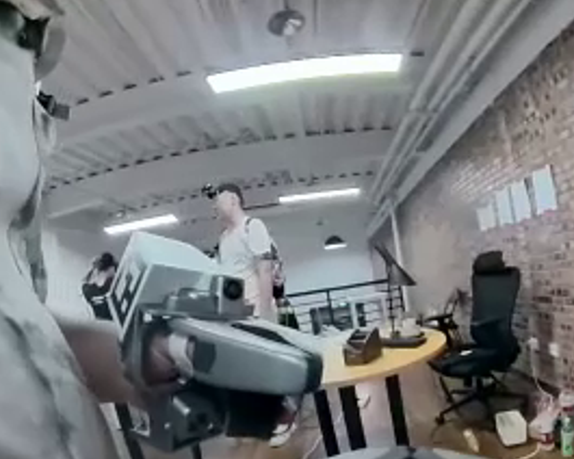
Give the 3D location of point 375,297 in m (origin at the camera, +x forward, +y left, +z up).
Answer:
(4.588, -1.260, -0.987)

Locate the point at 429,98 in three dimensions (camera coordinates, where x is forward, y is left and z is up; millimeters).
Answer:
(2640, -1164, 1198)

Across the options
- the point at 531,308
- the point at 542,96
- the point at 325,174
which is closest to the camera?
the point at 542,96

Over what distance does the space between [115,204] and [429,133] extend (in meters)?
4.464

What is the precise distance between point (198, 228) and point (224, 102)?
8.826 feet

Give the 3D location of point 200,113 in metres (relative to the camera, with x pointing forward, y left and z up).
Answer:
(3.493, 0.908, 1.169)

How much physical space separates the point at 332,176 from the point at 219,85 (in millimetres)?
2903

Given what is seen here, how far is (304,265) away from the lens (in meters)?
4.882

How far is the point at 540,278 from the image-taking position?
168.5 cm

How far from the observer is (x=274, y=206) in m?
4.934

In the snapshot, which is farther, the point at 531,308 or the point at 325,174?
the point at 325,174

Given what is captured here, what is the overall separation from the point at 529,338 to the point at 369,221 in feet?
10.327

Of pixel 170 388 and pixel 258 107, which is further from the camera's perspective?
pixel 258 107

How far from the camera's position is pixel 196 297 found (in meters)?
0.245

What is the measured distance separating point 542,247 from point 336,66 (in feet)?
5.661

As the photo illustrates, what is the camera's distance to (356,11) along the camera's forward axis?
85.46 inches

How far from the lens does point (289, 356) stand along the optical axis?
0.581 ft

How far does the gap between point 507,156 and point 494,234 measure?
2.191 ft

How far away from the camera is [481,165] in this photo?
2461 millimetres

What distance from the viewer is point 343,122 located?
3873mm

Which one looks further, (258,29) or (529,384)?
(258,29)

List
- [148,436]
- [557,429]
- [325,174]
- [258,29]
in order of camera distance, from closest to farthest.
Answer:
[148,436], [557,429], [258,29], [325,174]

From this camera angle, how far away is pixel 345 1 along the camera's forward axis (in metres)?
2.072
